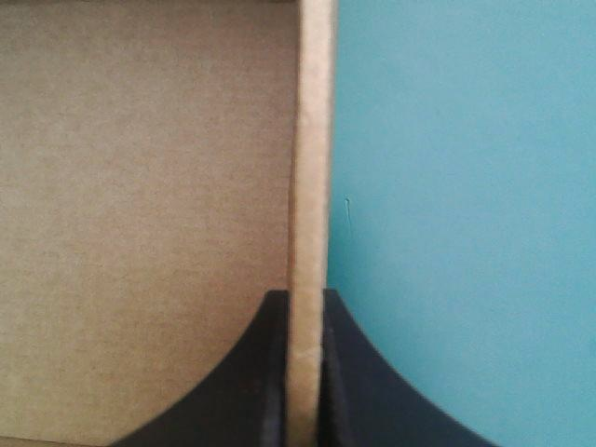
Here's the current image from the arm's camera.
<question>Work out how far the point at (568,280) is from the camera's viewpoint.</question>
<answer>Approximately 11.1 inches</answer>
<question>At what distance from the camera does the point at (262,19) appear?</question>
<answer>Approximately 6.9 inches</answer>
<question>Please compute the straight-line distance between the point at (73,311) and the point at (502,251).</question>
<answer>Approximately 9.6 inches</answer>
<question>Does the point at (73,311) or the point at (502,251) sit farther from the camera?</question>
<answer>The point at (502,251)</answer>
<question>Find the distance between the point at (84,260) and the camera.</question>
<answer>Approximately 7.1 inches</answer>
<question>how far the point at (262,19) from the point at (84,260)</question>
<answer>Approximately 4.5 inches</answer>
<question>quick q: the point at (222,333) under 10 inches from the cam?</question>
<answer>Yes</answer>
<question>Estimate depth: the point at (126,104).</question>
<answer>Approximately 7.0 inches</answer>
